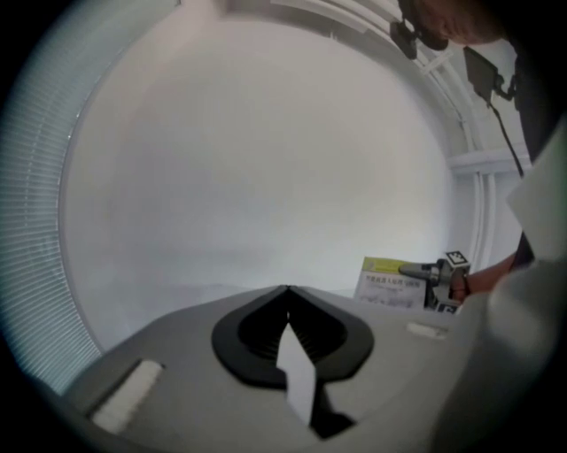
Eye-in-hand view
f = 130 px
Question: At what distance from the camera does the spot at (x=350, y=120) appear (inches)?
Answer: 23.5 in

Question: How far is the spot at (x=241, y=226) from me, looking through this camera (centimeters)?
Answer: 55.3 cm

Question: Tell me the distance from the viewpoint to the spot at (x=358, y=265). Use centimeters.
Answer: 67.6 cm

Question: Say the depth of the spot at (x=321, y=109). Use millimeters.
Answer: 562 mm

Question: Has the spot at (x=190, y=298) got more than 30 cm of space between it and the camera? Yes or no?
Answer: Yes

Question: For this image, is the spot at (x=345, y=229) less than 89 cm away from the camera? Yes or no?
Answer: Yes

